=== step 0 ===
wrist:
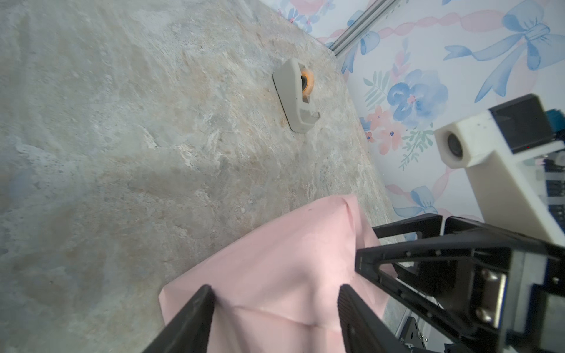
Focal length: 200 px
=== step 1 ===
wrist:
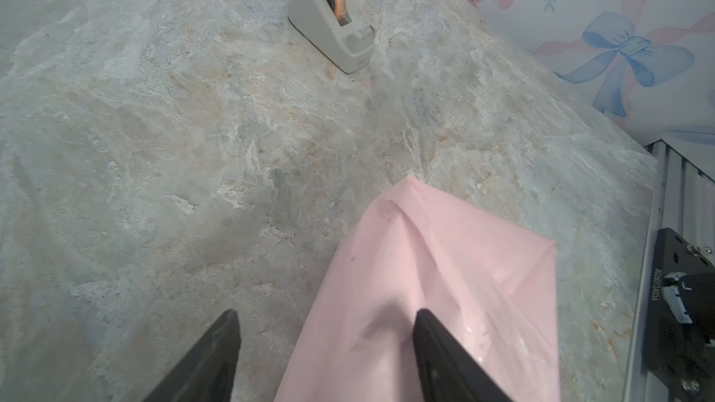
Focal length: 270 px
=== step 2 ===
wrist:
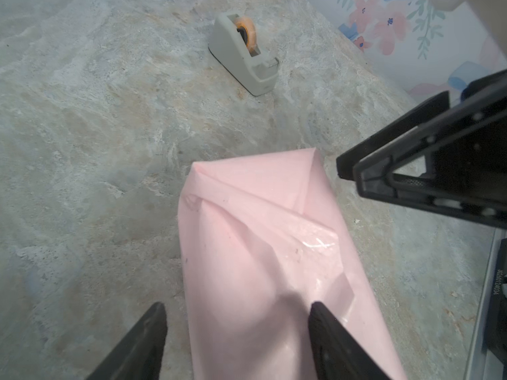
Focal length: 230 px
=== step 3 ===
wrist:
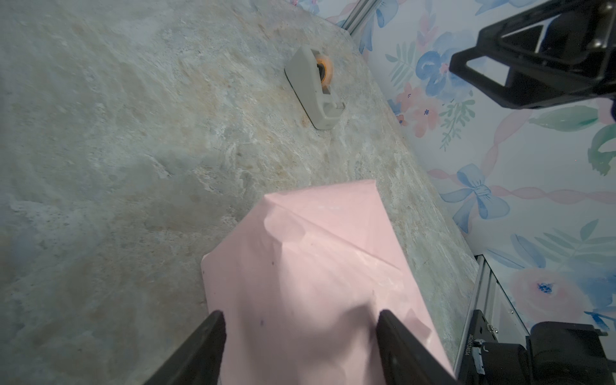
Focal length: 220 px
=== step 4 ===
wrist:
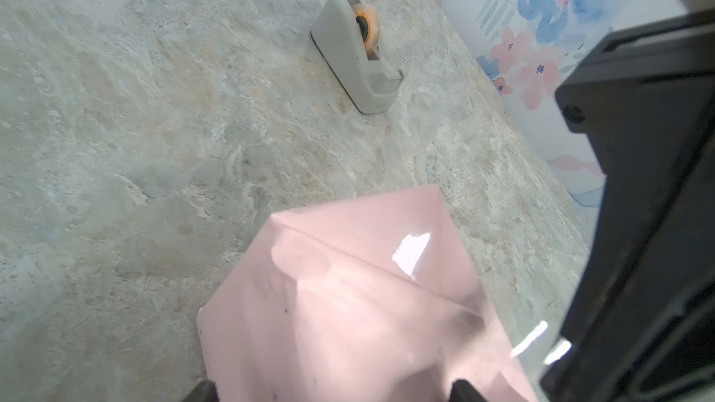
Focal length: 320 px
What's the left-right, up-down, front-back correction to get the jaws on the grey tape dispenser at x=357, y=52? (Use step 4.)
Right 27mm, up 76mm, forward 310mm.
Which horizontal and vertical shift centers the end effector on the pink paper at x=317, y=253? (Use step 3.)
Right 7mm, up 26mm.
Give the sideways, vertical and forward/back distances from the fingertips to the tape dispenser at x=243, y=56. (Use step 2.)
Right 10mm, up 96mm, forward 311mm.
